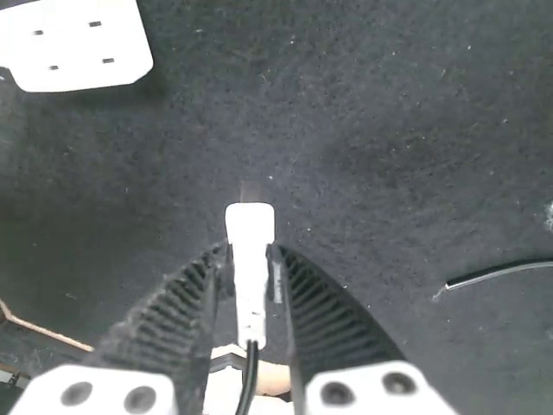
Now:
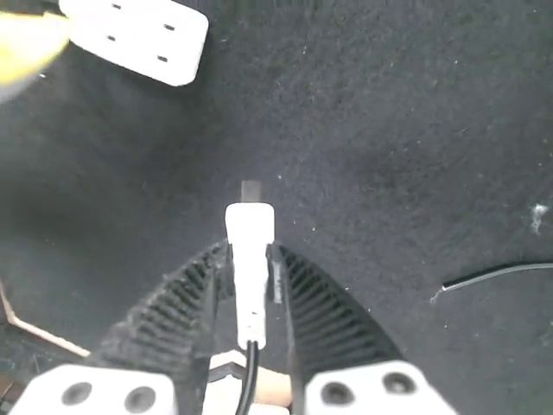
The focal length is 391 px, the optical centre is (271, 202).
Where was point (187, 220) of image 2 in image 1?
[175, 223]
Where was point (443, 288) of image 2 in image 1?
[447, 286]
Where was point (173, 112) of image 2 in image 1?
[149, 113]
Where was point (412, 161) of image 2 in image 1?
[416, 159]
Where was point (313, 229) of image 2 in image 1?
[308, 230]
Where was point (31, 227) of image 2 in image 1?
[14, 233]
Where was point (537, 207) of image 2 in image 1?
[552, 204]
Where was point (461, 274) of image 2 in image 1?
[467, 272]
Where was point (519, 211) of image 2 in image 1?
[532, 208]
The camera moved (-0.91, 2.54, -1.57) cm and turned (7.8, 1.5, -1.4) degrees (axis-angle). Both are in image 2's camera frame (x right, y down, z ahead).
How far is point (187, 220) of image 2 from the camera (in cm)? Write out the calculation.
Same point in image 1: (175, 223)
Lens distortion: small
With the camera's turn undone = (175, 223) rotated by (-7.8, -1.5, 1.4) degrees = (161, 275)
Parallax in y = 275 − 220 = 55 px
Pixels from centre = 275 − 202 = 73 px
Depth = (focal length × move down − pixels from centre × move ahead) ÷ parallax = (391 × 2.54 − 73 × (-1.57)) ÷ 55 = (993.14 − (-114.61)) ÷ 55 = 1107.75 ÷ 55 = 20.1 cm
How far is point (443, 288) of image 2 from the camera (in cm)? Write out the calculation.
Same point in image 1: (447, 286)
Lens distortion: small
With the camera's turn undone = (447, 286) rotated by (-7.8, -1.5, 1.4) degrees = (439, 347)
Parallax in y = 347 − 288 = 59 px
Pixels from centre = 347 − 202 = 145 px
Depth = (focal length × move down − pixels from centre × move ahead) ÷ parallax = (391 × 2.54 − 145 × (-1.57)) ÷ 59 = (993.14 − (-227.65)) ÷ 59 = 1220.79 ÷ 59 = 20.7 cm
